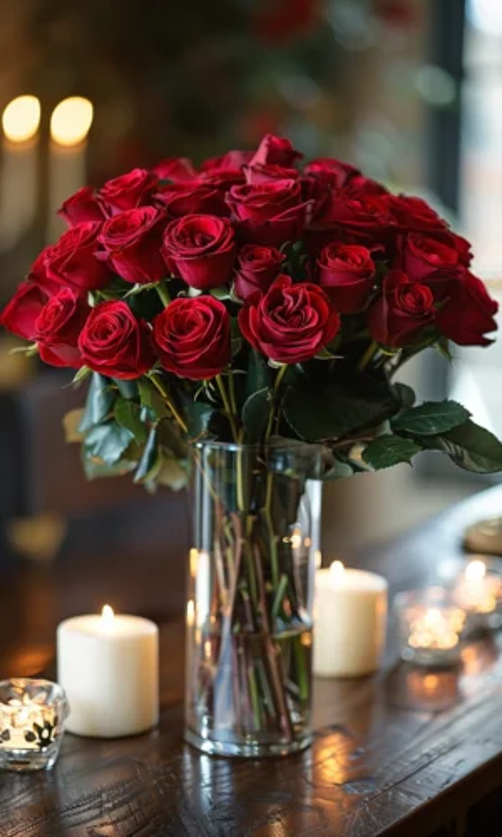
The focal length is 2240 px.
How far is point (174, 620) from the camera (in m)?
2.032
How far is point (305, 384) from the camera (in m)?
1.674
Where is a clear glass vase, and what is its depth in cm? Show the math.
Position in the image: (253, 596)
Edges: (246, 754), (256, 449)
Size in pixels = √((256 − 246)² + (754 − 449)²) = 305 px
Real size ≈ 23.3 cm
Distance = focal length × real size / size in pixels = 2240 × 23.3 / 305 = 171.1 cm
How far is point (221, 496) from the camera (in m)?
1.701
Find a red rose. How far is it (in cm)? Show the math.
Position in the image: (290, 322)
Edges: (240, 325), (338, 318)
Size in pixels = √((338 − 240)² + (325 − 318)²) = 98 px
Real size ≈ 7.0 cm
Distance = focal length × real size / size in pixels = 2240 × 7.0 / 98 = 160.0 cm
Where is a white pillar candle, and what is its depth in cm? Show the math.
Position in the image: (109, 673)
Edges: (104, 608), (117, 737)
Size in pixels = √((117 − 104)² + (737 − 608)²) = 130 px
Real size ≈ 10.0 cm
Distance = focal length × real size / size in pixels = 2240 × 10.0 / 130 = 172.3 cm
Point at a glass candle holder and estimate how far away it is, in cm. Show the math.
Position in the image: (430, 626)
Edges: (419, 591), (442, 667)
Size in pixels = √((442 − 419)² + (667 − 591)²) = 79 px
Real size ≈ 6.9 cm
Distance = focal length × real size / size in pixels = 2240 × 6.9 / 79 = 195.6 cm
